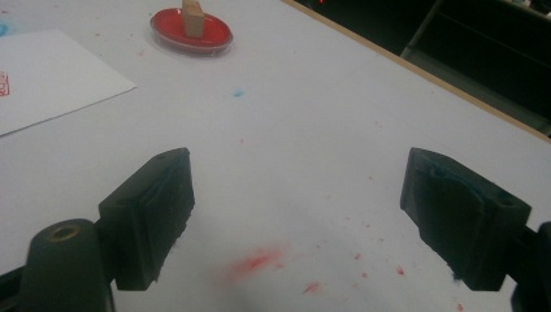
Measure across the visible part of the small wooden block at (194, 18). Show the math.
Real size: about 1.9 cm
Endpoints: (182, 18), (203, 18)
Size in the image = 203 - 182 = 21 px
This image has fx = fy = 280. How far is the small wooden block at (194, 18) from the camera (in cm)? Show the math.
Depth = focal length * real size / size in the image = 280 * 1.9 / 21 = 25.3 cm
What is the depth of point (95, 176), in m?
0.15
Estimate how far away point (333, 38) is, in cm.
40.9
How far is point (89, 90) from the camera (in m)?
0.20
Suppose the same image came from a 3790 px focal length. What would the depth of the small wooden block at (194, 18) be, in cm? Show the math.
Depth = focal length * real size / size in the image = 3790 * 1.9 / 21 = 342.9 cm
